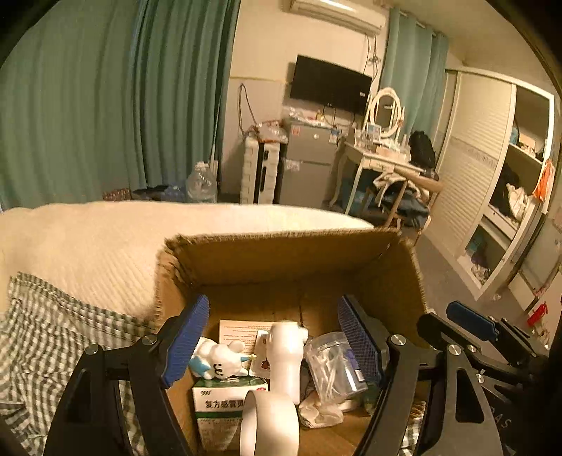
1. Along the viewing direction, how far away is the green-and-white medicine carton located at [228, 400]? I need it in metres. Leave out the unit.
0.16
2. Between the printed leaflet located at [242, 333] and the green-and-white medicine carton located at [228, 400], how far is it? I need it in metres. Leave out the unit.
0.09
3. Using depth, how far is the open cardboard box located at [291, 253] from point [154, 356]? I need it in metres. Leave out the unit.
0.17
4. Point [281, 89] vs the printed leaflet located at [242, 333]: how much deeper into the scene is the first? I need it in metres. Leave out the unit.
1.26
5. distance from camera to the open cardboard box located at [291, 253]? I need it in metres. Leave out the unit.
0.22
